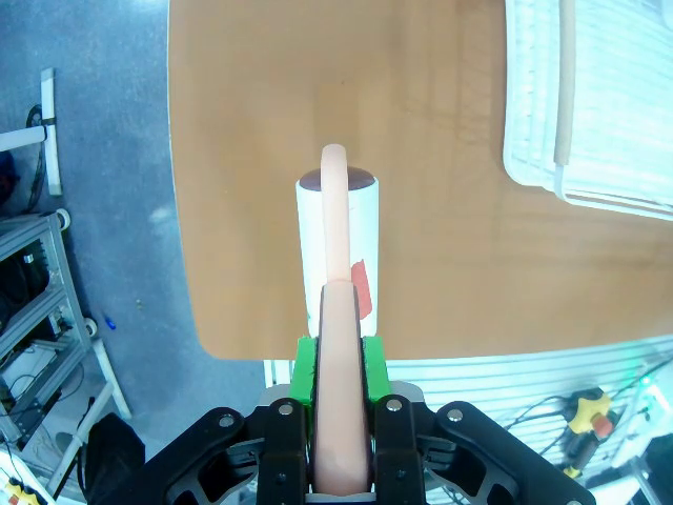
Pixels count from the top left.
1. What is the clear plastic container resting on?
The brown tabletop
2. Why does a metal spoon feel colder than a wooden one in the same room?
Metal conducts heat away from your hand faster than wood does.
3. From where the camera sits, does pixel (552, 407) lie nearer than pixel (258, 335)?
no
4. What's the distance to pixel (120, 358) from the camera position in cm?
152 cm
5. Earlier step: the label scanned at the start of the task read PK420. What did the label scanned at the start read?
PK420
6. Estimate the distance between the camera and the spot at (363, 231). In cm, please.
19 cm
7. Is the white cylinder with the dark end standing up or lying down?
It's hard to be sure from this angle
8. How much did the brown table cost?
The photo can't tell me what the table cost.
